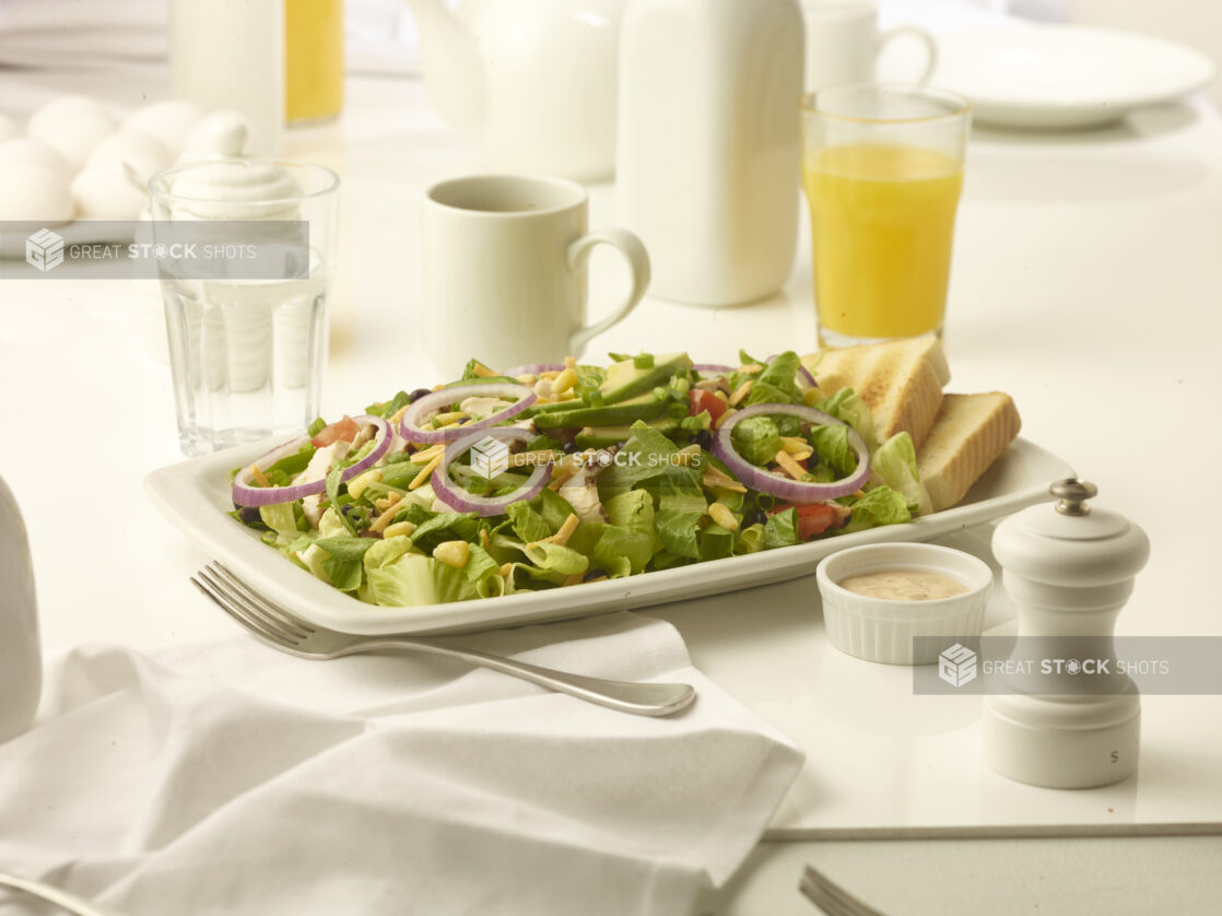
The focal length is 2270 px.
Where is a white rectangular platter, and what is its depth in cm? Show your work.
Position in the image: (350, 614)
Opposite edges: (203, 549), (1068, 476)
Span in pixels = √((1068 − 203)² + (549 − 476)²) = 868 px
True span ≈ 31.8 cm
Distance from the camera = focal length × true span ÷ span in pixels = 2270 × 31.8 ÷ 868 = 83.2 cm
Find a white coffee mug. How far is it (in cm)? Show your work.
Position in the image: (515, 270)
Opposite edges: (424, 280), (646, 256)
Span in pixels = √((646 − 424)² + (280 − 256)²) = 223 px
True span ≈ 10.4 cm
Distance from the camera = focal length × true span ÷ span in pixels = 2270 × 10.4 ÷ 223 = 105.9 cm
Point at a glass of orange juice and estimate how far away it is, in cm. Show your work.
Position in the image: (882, 206)
Opposite edges: (876, 340), (888, 85)
Span in pixels = √((888 − 876)² + (340 − 85)²) = 255 px
True span ≈ 12.5 cm
Distance from the camera = focal length × true span ÷ span in pixels = 2270 × 12.5 ÷ 255 = 111.3 cm
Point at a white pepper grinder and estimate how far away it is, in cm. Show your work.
Position in the image: (1065, 645)
Opposite edges: (1059, 787), (1072, 479)
Span in pixels = √((1072 − 1059)² + (787 − 479)²) = 308 px
True span ≈ 10.0 cm
Distance from the camera = focal length × true span ÷ span in pixels = 2270 × 10.0 ÷ 308 = 73.7 cm
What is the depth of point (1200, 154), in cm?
149.7
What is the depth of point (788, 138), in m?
1.17
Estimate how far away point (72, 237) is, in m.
1.22
